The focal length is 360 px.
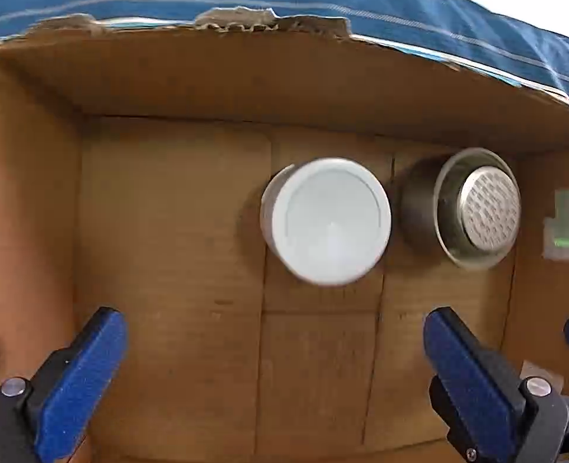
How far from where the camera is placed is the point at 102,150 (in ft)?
0.62

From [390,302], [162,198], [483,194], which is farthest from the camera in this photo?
[390,302]

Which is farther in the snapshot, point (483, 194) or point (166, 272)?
point (166, 272)

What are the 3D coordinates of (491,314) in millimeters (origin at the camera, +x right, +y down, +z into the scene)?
(155, 65, 237)

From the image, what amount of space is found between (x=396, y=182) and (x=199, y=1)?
0.556 ft

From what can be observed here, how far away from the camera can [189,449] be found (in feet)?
0.69

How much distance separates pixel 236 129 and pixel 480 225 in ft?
0.48

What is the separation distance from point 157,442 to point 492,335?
0.832 feet

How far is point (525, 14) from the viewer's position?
1.03 metres

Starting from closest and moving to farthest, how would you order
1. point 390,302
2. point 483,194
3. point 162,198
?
point 483,194 < point 162,198 < point 390,302

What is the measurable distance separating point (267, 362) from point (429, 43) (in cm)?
23.8

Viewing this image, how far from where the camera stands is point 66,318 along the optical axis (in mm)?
180

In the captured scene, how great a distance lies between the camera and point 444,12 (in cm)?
21.9

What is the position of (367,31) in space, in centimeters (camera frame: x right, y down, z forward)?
(5.5, -12.9, 20.6)

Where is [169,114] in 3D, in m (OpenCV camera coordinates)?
(-0.064, -0.064, 0.187)

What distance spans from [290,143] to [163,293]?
0.11 meters

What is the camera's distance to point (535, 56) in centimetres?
23.3

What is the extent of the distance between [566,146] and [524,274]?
9.6cm

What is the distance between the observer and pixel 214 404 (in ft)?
0.69

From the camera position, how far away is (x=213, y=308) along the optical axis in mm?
207

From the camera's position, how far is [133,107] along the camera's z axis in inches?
6.83

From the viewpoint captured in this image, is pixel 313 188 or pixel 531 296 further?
pixel 531 296

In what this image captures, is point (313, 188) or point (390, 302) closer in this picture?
point (313, 188)
